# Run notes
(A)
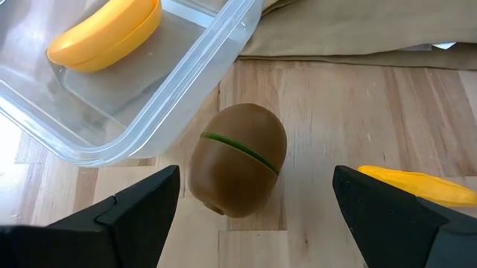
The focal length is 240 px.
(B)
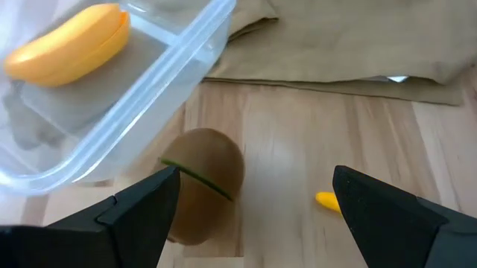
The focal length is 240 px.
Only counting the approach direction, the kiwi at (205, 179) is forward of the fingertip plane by 1.0 cm.
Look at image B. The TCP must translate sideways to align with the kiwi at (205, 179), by 2.7 cm left.
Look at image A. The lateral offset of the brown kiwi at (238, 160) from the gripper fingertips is 1.1 cm left.
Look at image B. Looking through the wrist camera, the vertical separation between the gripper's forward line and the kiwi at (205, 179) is 0.6 cm down.
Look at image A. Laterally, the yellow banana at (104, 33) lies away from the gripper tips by 11.0 cm left.
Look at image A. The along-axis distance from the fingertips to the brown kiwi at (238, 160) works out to 1.6 cm.
